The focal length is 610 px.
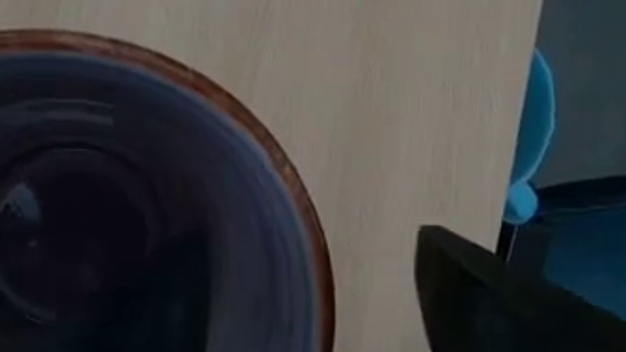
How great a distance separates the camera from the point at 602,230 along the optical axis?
546mm

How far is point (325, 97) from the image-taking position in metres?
0.210

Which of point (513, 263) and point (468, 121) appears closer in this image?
point (468, 121)

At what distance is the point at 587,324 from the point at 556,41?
1391 mm

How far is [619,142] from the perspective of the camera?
141.2 cm

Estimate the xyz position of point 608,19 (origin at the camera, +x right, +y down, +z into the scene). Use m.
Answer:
(0.658, -0.351, 1.381)

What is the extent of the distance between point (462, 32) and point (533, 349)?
0.175 meters

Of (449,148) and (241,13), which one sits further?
(449,148)

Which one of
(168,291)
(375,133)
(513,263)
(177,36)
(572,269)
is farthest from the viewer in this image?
(572,269)

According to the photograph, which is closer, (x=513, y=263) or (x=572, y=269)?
(x=513, y=263)

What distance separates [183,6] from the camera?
0.626ft

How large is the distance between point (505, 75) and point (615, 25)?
4.391ft

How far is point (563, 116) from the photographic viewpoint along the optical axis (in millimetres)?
1353

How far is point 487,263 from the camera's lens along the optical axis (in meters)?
0.092

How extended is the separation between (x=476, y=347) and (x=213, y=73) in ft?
0.446

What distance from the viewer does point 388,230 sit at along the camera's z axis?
8.75 inches

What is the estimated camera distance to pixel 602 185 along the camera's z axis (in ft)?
1.959

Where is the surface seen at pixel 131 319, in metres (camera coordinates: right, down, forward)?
(-0.021, 0.017, 0.069)

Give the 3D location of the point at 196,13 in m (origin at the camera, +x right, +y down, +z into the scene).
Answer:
(-0.038, -0.053, 0.192)

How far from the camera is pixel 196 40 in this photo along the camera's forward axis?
193mm

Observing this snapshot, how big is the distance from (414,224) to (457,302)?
0.449ft

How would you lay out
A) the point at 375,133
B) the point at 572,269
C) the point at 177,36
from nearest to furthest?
the point at 177,36 < the point at 375,133 < the point at 572,269

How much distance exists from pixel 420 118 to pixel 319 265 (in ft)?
0.432
